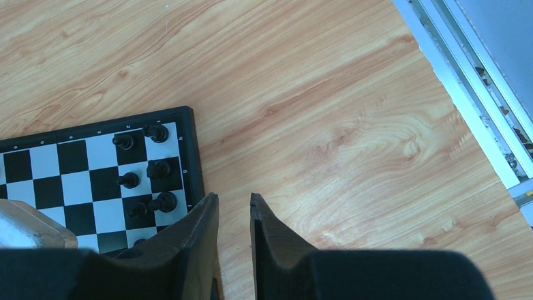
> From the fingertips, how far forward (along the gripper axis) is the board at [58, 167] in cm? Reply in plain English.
Around 10.5 centimeters forward.
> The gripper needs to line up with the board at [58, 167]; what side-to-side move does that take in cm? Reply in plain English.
I'd say 18.4 centimeters to the left.
